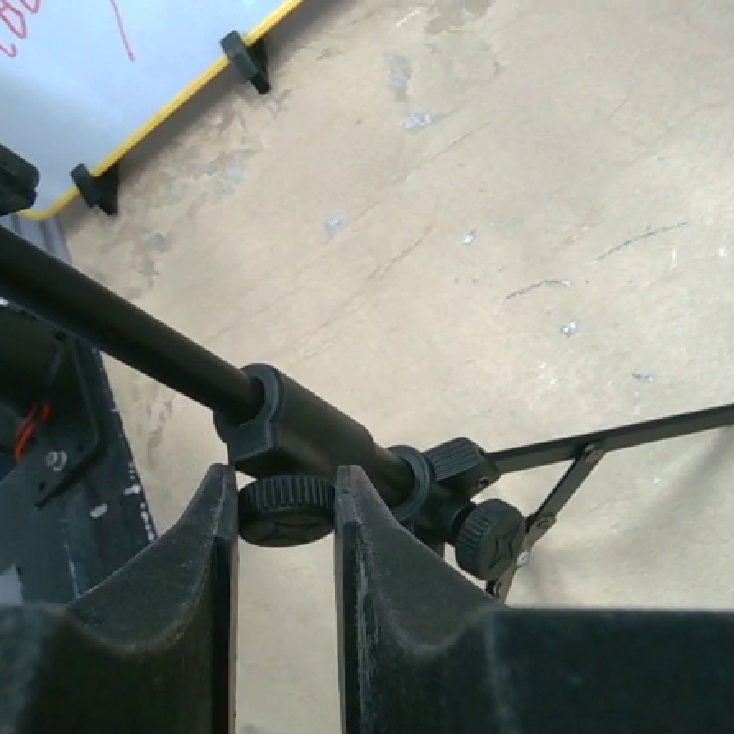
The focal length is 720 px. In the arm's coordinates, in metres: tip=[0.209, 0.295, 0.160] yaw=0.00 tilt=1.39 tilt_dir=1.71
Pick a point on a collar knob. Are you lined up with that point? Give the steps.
Collar knob: at (286, 509)
Going straight down, the gripper lands at: (291, 478)
Gap right in the picture ≈ 0.004 m
Gap up in the picture ≈ -0.009 m
Picture right, in the arm's axes = (cos(yaw), sin(yaw)) = (cos(0.00), sin(0.00)) = (1.000, 0.000)
Picture up, in the arm's axes = (-sin(yaw), cos(yaw)) = (0.000, 1.000)
Move = gap right × picture right + gap up × picture up = 0.004 × (1.000, 0.000) + (-0.009) × (0.000, 1.000) = (0.004, -0.009) m
Goal = tip + move = (0.209, 0.295) + (0.004, -0.009) = (0.213, 0.286) m
Distance to move = √(0.004² + (-0.009)²) = 0.010 m
Lined up (within 0.02 m)? 0.010 < 0.02, so yes
